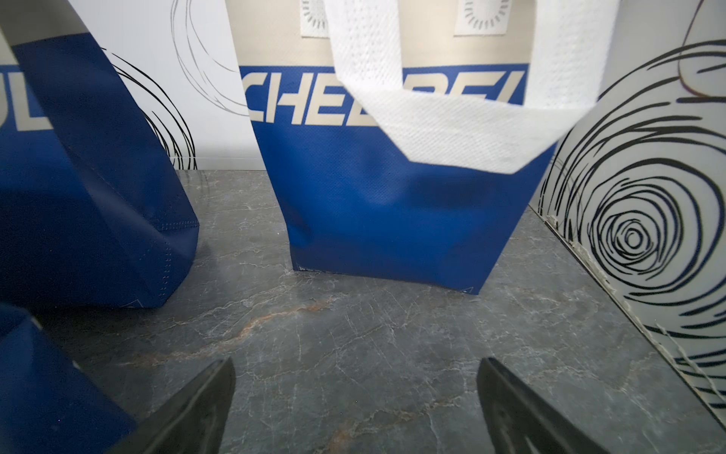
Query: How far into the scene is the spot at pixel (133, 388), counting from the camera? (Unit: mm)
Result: approx. 187 millimeters
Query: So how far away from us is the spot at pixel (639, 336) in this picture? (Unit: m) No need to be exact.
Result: approx. 0.22 meters
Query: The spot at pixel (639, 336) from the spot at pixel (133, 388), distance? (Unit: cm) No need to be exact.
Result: approx. 41 centimeters
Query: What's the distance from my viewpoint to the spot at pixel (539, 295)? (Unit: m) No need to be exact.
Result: approx. 0.25 meters
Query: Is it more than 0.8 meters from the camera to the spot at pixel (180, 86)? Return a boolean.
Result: false
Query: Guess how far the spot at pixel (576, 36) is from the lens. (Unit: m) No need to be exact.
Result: approx. 0.08 meters
